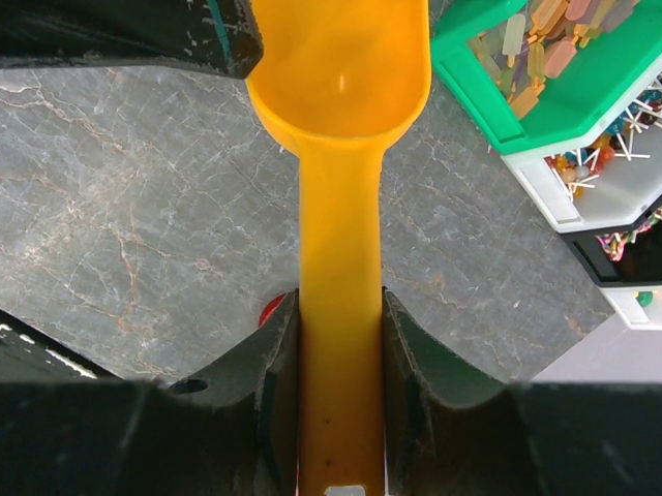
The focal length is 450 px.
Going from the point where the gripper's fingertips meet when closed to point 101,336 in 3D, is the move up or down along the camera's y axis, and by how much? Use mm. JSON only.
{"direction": "down", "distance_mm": 52}

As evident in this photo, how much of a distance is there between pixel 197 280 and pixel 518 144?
0.902ft

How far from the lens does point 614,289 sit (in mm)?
483

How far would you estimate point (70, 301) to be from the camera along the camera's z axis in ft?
1.091

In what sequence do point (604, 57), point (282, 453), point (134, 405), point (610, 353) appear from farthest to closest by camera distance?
point (610, 353) > point (604, 57) > point (282, 453) > point (134, 405)

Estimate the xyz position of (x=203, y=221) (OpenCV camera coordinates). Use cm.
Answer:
(-9.5, -2.0, 33.7)

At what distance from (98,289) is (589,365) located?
602 mm

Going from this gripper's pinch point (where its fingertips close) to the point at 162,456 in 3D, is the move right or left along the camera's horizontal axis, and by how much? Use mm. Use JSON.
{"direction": "left", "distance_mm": 18}

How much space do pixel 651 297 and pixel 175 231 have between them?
56.3 cm

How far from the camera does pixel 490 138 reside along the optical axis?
1.135 feet

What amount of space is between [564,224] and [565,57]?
0.150m

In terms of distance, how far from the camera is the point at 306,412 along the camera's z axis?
111 millimetres

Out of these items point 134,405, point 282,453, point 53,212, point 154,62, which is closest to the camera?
point 134,405

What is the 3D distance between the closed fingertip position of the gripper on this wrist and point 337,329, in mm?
35

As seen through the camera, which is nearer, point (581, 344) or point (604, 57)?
point (604, 57)

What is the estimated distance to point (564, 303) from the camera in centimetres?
53.3

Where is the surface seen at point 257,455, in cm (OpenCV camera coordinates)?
(-1.0, 2.9, 6.2)

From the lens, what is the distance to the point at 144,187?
0.312 m

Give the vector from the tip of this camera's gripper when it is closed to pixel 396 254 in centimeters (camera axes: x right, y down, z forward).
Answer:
(5.7, -1.1, 26.2)

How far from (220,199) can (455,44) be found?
19.4cm

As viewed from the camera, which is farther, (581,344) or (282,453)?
(581,344)

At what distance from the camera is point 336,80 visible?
150mm

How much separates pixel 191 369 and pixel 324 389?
0.317m

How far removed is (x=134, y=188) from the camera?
0.310m

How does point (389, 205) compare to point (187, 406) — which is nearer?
point (187, 406)

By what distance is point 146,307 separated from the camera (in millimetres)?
354

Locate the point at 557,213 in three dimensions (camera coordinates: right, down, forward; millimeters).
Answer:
(209, -32, 405)
